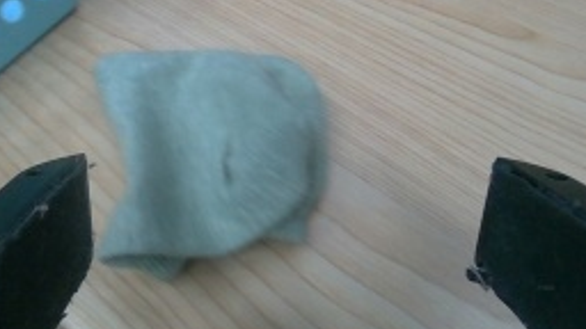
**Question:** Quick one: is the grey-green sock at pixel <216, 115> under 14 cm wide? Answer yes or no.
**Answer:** Yes

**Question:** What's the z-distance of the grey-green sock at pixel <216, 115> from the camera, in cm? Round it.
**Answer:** 18 cm

